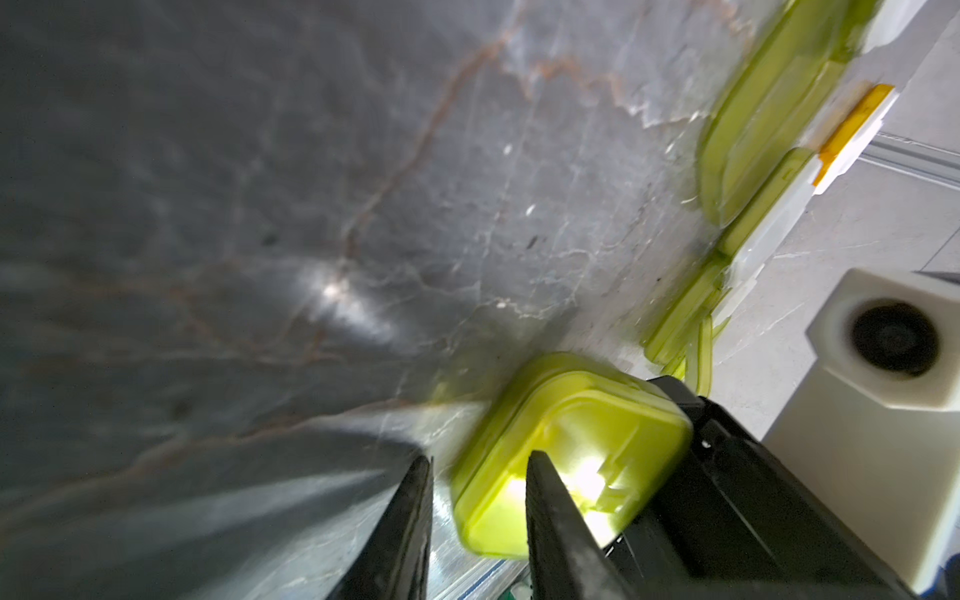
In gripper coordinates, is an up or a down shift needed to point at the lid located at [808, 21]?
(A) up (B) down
A
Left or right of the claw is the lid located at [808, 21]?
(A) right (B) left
A
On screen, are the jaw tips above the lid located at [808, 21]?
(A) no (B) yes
A
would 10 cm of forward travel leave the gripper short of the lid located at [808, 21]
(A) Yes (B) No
B
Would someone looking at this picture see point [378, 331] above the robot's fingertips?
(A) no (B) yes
B
